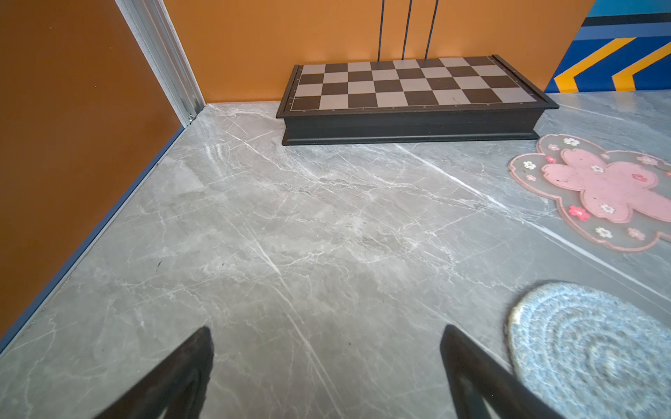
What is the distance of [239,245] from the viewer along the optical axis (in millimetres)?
214

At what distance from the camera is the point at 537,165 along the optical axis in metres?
0.253

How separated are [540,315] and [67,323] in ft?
1.131

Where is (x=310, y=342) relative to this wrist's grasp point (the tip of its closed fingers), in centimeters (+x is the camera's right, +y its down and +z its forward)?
(-1.1, 3.5, 6.4)

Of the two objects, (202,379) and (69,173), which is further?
(69,173)

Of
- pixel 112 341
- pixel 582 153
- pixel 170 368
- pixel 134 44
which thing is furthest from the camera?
pixel 134 44

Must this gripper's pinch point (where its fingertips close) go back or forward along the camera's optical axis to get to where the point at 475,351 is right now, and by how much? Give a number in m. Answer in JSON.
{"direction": "back", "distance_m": 0.019}

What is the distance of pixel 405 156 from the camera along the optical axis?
0.279 meters

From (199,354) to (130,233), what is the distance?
0.210 meters

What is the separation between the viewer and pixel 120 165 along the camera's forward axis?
327 millimetres

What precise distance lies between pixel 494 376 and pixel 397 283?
0.115 meters

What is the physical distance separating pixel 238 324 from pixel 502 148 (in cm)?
32.5

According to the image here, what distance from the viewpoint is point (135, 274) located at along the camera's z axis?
0.203 meters

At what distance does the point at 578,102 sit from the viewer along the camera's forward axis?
0.331m

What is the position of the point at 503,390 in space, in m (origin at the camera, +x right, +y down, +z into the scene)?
(0.047, 0.046, 0.063)

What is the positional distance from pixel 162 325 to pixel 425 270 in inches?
7.99

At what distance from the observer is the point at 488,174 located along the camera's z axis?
0.252 metres

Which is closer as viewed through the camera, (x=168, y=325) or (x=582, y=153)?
(x=168, y=325)

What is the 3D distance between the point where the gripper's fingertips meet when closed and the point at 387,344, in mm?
82

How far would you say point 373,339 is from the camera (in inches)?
6.23

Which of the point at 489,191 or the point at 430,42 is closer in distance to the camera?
the point at 489,191

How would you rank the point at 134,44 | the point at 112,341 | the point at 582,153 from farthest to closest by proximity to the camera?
the point at 134,44 → the point at 582,153 → the point at 112,341

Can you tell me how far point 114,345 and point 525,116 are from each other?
17.23 inches

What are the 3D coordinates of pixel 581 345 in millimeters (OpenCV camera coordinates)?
(159, 82, 147)

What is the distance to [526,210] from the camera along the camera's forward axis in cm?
21.8

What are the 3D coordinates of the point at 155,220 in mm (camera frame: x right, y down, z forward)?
(-176, 14, 242)

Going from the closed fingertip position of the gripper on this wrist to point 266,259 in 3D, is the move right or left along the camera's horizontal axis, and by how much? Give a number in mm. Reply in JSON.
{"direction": "left", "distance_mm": 51}
